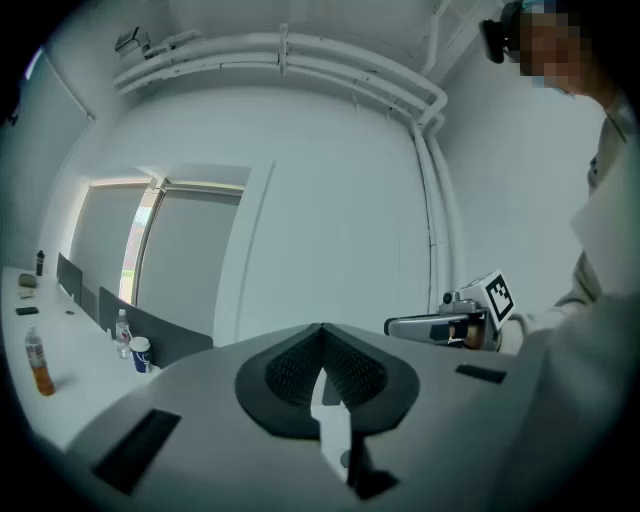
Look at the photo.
Quick one: the spot at 284,187 nearer the lens than the spot at 243,225? (yes/no)
no
Quick one: the spot at 295,275 nearer the lens than the spot at 399,191? (yes/no)
yes
Quick one: the spot at 258,329 nearer the lens than the spot at 393,128? (yes/no)
yes
Estimate the distance that separates the spot at 393,128 and the spot at 284,187. Report lengths in centimeters.
116.7
Estimate depth: the spot at 382,123. Report lengths in centimeters.
101.8
